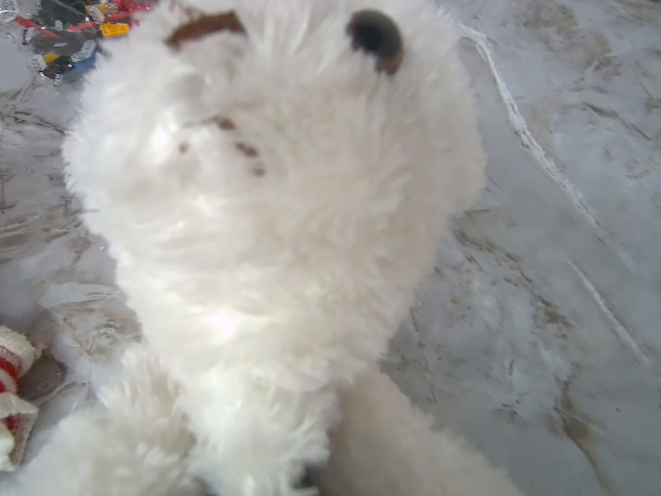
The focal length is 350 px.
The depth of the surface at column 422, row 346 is 24.2 centimetres.
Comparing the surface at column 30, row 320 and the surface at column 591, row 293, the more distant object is the surface at column 591, row 293.
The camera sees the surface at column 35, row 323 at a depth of 20.9 centimetres.
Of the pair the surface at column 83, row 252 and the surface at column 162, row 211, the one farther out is the surface at column 83, row 252.
